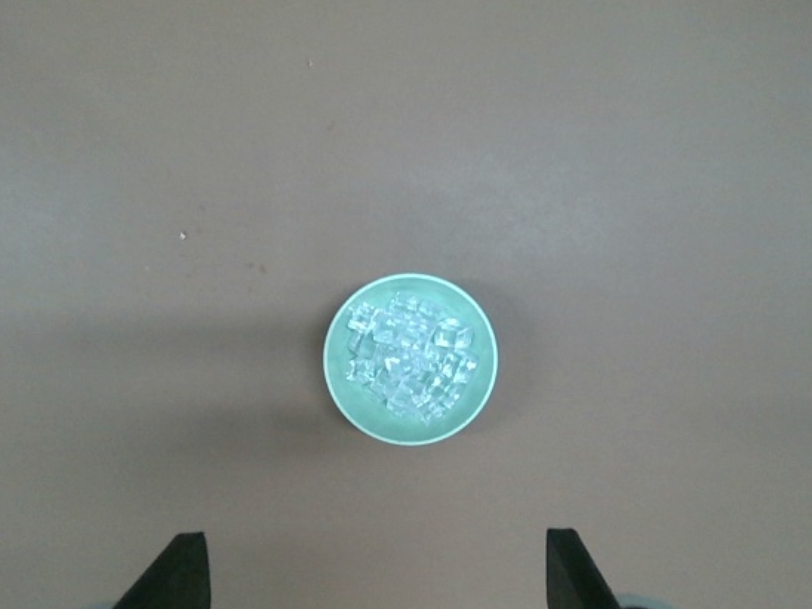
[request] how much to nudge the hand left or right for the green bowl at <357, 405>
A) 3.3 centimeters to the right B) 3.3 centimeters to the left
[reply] B)
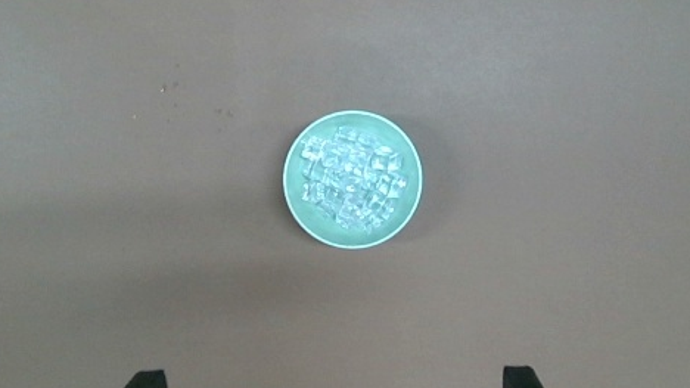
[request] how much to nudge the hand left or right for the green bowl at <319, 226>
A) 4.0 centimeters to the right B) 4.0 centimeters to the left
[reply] B)
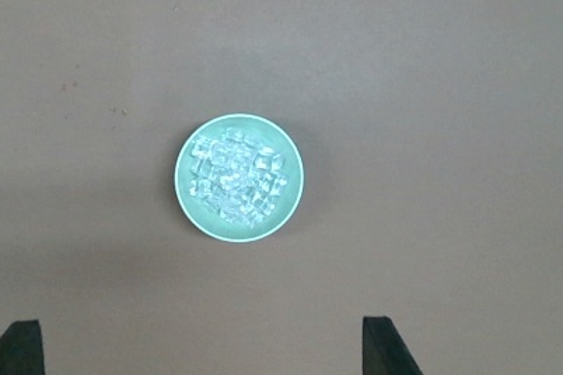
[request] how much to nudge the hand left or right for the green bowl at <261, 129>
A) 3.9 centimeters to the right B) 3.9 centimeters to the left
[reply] A)
